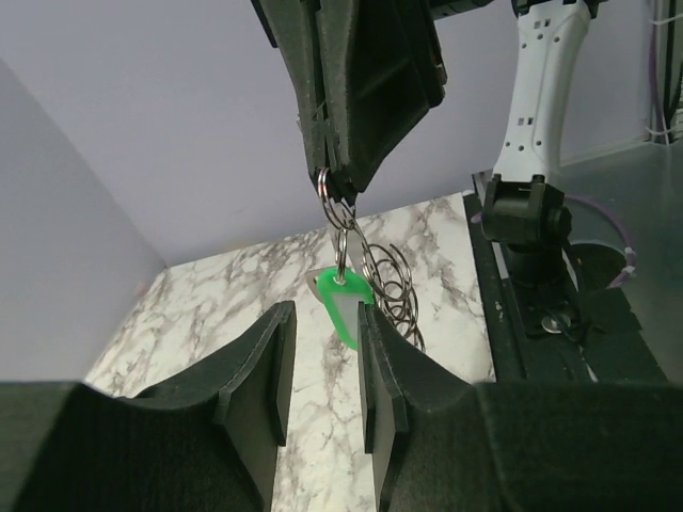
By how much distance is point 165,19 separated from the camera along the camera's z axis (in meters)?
0.69

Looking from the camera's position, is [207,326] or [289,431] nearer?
[289,431]

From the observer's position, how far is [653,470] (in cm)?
3.0

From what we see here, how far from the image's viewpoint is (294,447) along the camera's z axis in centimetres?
48.4

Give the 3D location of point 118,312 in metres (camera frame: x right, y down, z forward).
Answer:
(-0.476, 0.107, 0.875)

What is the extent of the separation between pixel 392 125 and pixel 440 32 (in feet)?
1.88

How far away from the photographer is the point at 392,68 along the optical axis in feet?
0.58

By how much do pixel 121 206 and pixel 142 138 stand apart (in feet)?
0.63

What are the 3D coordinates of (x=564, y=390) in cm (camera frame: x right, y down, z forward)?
(1.8, 1.1, 3.4)

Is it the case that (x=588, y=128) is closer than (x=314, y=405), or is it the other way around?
(x=314, y=405)

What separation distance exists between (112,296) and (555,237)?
833mm

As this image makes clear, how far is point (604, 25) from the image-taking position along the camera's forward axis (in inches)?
23.98

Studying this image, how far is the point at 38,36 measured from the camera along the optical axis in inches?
28.57

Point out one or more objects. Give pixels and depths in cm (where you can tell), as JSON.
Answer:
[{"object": "thin silvery keyring", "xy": [338, 207]}, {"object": "mint green key", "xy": [344, 304], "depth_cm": 16.2}, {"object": "beaded chain", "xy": [393, 286]}]

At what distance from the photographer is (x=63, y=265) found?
0.78 metres

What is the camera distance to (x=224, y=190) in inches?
34.63

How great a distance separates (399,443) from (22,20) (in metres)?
0.96
